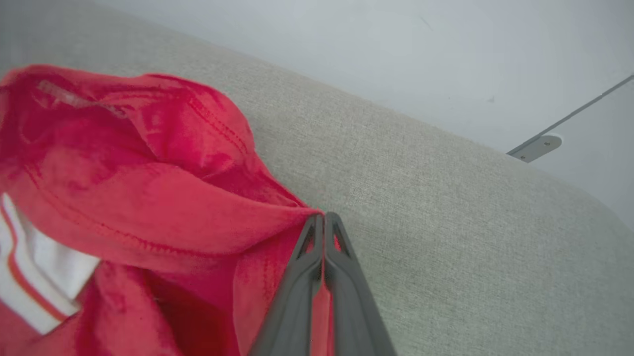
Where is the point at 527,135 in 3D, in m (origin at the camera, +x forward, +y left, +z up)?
(0.395, -0.347, 0.103)

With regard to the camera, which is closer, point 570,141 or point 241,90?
point 241,90

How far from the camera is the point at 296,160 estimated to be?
0.689 feet

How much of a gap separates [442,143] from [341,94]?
0.116 m

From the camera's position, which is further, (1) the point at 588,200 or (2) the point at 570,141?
(2) the point at 570,141

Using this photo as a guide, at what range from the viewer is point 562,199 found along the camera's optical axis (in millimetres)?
250

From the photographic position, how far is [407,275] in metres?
0.184

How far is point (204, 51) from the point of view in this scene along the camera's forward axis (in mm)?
258

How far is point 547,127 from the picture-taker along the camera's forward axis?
0.379 metres

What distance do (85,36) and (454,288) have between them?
16.86 inches

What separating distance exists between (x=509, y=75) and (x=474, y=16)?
0.335 ft

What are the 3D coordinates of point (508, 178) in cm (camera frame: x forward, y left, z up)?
(24.5, -19.5, 1.9)

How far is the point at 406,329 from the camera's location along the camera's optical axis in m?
0.169

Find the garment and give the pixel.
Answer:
(149,198)

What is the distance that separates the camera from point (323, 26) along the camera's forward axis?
336 mm

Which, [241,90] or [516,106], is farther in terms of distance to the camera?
[516,106]

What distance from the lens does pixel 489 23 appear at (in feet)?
0.907

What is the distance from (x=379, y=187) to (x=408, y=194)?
0.026 m
